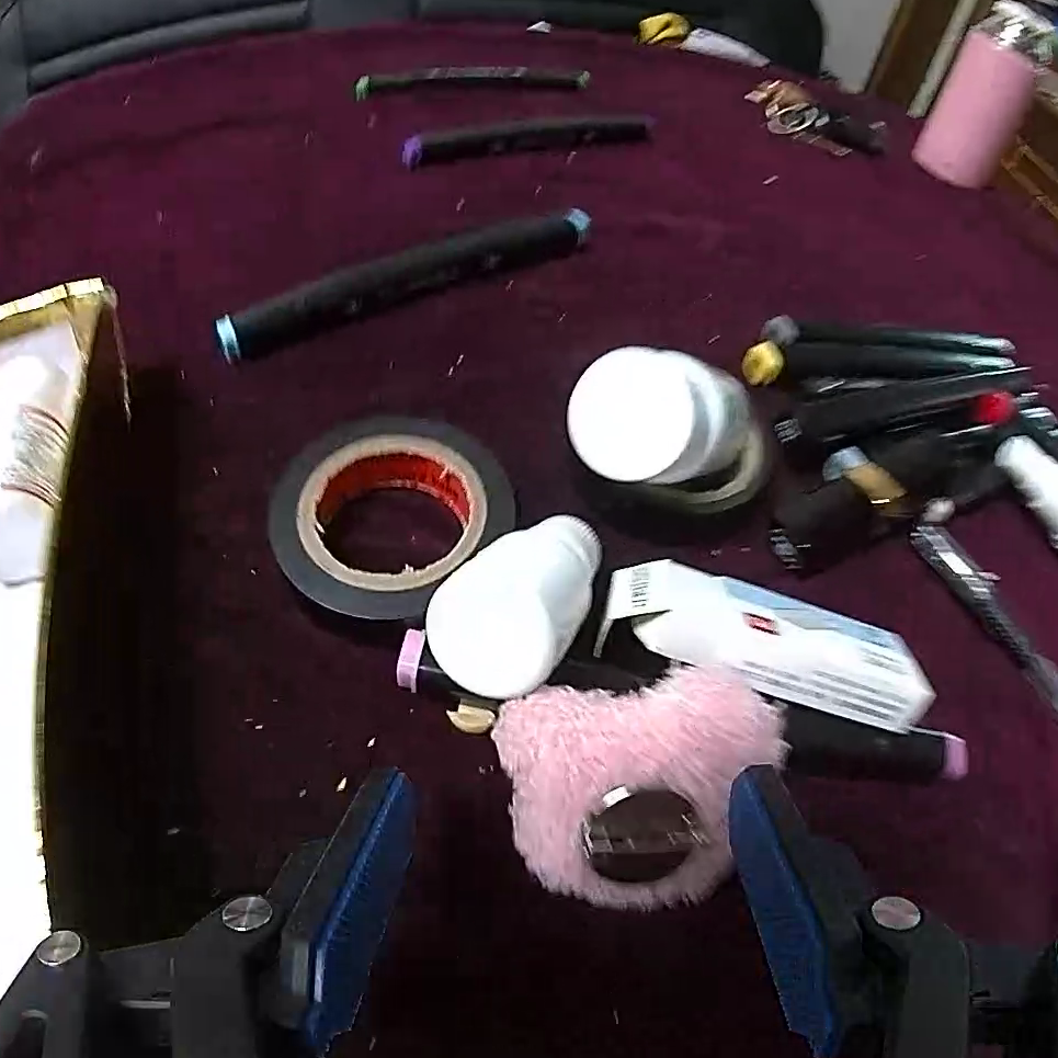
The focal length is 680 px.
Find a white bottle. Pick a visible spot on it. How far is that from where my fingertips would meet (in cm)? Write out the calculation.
Where the fingertips would meet: pixel (564, 787), depth ≈ 13.1 cm
White bottle: pixel (509, 611), depth ≈ 12.4 cm
Forward = object depth - fingertip depth = 12.4 - 13.1 = -0.7 cm
Right of the fingertips ≈ -1.0 cm
Down from the fingertips ≈ -3.5 cm
Straight-line distance = sqrt(forward^2 + right^2 + down^2) = sqrt((-0.7)^2 + (-1.0)^2 + (-3.5)^2) = 3.7 cm
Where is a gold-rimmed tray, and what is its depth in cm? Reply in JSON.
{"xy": [64, 572], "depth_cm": 11.7}
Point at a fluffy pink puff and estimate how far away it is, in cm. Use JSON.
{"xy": [639, 760], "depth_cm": 12.5}
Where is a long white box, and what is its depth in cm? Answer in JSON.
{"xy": [782, 638], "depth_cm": 14.5}
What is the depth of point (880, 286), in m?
0.280
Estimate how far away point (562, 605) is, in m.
0.132
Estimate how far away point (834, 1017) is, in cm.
6.1
